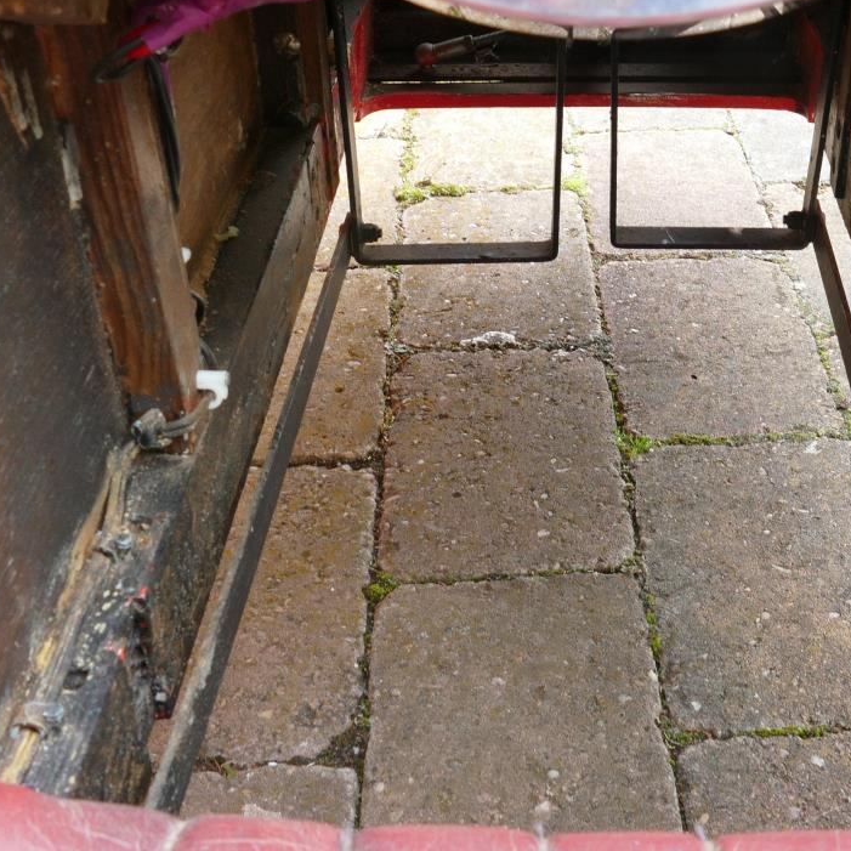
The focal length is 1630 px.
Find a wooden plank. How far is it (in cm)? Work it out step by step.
Position in the image: (172, 509)
Edges: (63, 793), (315, 139)
Apparent size = √((315 − 63)² + (793 − 139)²) = 701 px
Physical size ≈ 34.1 cm
Depth = focal length × physical size ÷ apparent size = 1630 × 34.1 ÷ 701 = 79.3 cm
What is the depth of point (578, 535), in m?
1.18
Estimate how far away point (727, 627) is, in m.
1.10
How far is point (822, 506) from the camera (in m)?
1.22
